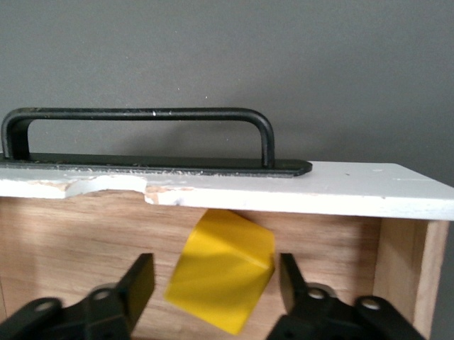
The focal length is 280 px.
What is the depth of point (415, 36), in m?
0.25
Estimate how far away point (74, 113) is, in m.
0.15
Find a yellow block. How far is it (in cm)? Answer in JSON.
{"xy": [224, 269], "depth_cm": 14.7}
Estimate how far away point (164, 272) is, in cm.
20.3
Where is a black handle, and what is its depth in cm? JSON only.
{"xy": [18, 120], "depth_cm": 15.8}
